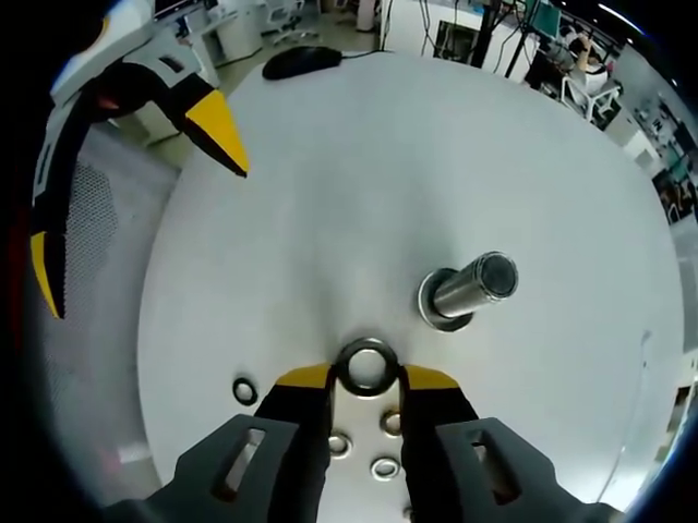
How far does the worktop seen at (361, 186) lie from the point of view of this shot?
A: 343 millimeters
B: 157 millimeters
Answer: B
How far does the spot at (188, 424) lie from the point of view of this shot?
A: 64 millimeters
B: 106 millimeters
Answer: B
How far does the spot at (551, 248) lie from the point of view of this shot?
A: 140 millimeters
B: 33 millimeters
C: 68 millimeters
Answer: A
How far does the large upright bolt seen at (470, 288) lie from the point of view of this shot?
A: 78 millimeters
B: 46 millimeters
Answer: A
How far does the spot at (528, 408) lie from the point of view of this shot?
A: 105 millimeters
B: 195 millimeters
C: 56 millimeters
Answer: A
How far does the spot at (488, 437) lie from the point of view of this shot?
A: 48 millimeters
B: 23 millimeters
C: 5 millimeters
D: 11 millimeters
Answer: A
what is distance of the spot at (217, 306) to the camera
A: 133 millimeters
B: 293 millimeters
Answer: A
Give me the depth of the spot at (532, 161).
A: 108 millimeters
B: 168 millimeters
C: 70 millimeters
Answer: B
